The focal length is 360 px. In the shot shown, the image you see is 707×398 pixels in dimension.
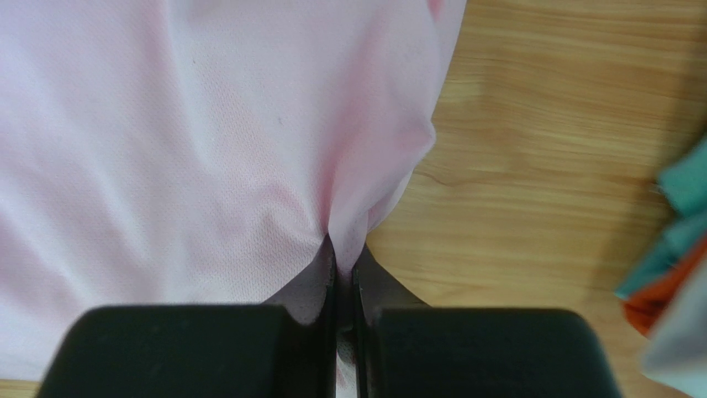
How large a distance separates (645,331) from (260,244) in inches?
8.20

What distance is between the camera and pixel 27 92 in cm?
15.8

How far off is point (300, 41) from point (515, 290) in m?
0.179

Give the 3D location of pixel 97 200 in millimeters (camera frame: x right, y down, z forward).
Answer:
(-124, 1, 174)

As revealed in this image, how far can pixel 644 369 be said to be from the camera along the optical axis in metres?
0.181

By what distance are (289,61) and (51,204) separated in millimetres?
138

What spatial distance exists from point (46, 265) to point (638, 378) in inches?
14.35

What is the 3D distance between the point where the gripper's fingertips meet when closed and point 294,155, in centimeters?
4.9

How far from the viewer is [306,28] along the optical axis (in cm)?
15.5

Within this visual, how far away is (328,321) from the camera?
6.5 centimetres

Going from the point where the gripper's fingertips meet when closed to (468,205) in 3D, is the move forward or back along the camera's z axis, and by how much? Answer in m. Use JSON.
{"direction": "forward", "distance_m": 0.040}

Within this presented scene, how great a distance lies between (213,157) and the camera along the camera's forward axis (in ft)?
0.562

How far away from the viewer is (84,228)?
17.8cm

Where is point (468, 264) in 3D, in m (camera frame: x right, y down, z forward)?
(0.068, 0.038, 0.201)

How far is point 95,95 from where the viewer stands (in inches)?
6.32

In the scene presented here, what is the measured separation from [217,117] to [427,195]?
0.362 ft

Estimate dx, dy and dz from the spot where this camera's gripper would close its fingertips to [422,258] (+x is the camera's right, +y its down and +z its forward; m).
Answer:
(0.041, 0.017, 0.048)

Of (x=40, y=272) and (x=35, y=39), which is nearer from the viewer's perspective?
(x=35, y=39)

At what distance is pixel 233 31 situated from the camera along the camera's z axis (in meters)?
0.154

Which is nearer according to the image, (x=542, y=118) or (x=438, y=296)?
(x=542, y=118)

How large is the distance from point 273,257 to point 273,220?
20 millimetres

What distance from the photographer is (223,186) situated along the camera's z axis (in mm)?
176

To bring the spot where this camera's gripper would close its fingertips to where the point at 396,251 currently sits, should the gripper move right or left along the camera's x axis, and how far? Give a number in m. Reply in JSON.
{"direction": "right", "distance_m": 0.027}

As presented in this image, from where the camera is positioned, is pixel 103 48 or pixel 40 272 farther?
pixel 40 272

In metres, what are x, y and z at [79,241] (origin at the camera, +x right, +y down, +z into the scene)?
(-0.138, 0.022, 0.180)
